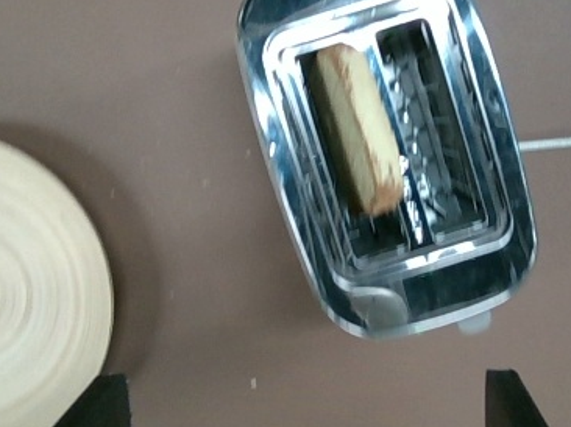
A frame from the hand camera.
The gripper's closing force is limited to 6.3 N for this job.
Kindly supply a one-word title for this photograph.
Toaster
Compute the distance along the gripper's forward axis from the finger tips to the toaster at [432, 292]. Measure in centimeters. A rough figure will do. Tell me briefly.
About 22 cm along the axis.
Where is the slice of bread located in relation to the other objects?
The slice of bread is in one of the slots of the toaster.
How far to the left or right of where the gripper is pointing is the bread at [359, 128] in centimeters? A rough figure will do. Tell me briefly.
2 cm to the right.
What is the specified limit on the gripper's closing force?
The gripper's closing force is limited to 6.3 N.
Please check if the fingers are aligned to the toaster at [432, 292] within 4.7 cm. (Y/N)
N
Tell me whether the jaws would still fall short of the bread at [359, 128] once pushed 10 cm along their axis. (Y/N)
Y
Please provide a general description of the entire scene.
A shiny metallic toaster with two slots rests on a brown surface, and a slice of bread sits in one of the slots. A round, pale object with concentric rings is partly visible at the left edge. The dark tips of a gripper appear along the bottom of the view.
